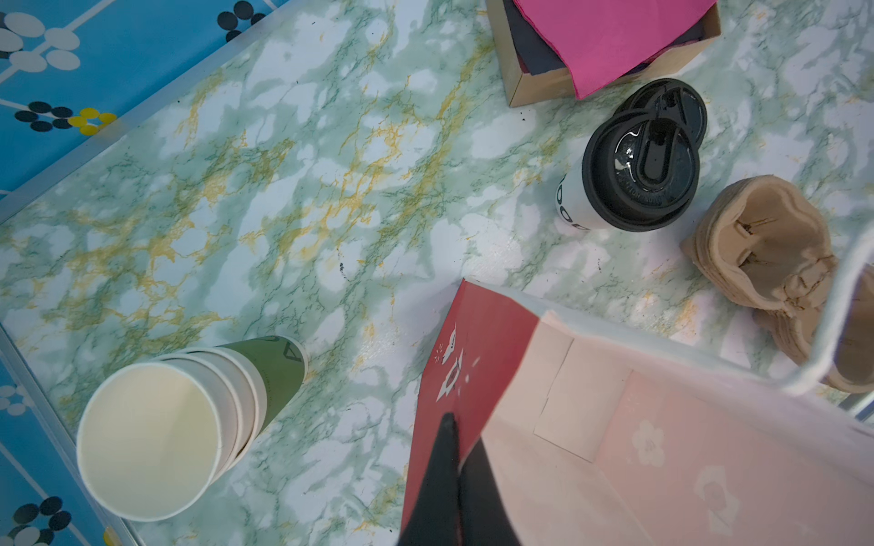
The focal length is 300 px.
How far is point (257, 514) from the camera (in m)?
0.323
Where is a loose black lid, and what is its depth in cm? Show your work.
Location: (681, 101)
Edge pixels: (635, 91), (707, 121)
Size in pixels = sqrt((707 - 635)**2 + (121 - 91)**2) = 78 px
Real size ~ 7.7 cm
Depth = focal length * real size / size in pixels = 300 * 7.7 / 78 = 29.6 cm
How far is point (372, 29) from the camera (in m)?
0.347
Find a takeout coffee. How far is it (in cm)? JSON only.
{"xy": [634, 174], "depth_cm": 22.4}
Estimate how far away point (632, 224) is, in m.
0.235
